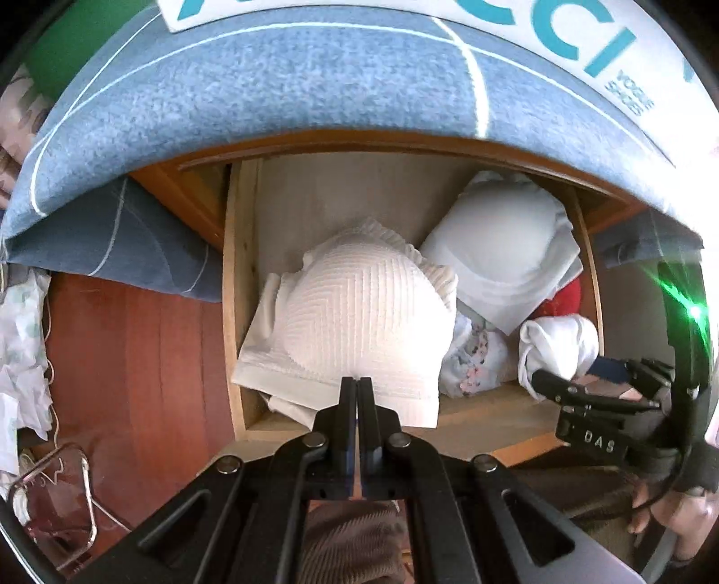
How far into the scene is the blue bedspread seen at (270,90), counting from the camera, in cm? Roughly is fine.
4
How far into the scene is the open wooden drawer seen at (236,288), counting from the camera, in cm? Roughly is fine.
19
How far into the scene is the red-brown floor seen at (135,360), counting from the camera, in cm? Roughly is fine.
47
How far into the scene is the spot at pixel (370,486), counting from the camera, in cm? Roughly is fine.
6
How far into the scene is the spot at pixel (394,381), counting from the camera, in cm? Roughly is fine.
14
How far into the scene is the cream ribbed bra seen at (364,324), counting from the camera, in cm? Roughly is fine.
14
